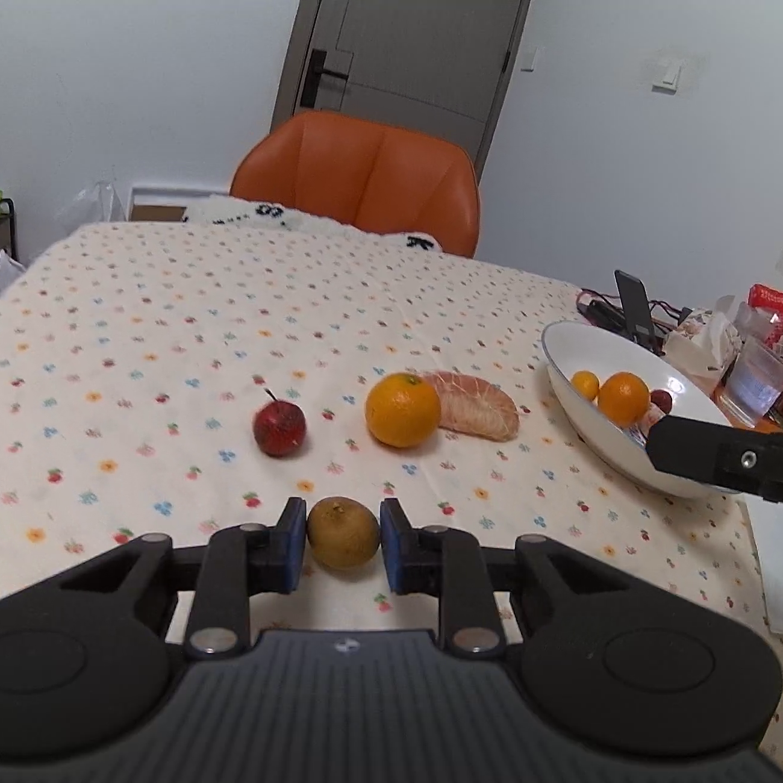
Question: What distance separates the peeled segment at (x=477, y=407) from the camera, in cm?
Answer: ~25.3 cm

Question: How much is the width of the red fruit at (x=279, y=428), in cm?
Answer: ~2.5 cm

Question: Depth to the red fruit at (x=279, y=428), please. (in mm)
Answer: ~201 mm

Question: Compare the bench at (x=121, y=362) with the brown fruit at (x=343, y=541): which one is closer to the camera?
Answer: The brown fruit

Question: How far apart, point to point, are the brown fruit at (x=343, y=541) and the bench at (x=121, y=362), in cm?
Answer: ~17.6 cm

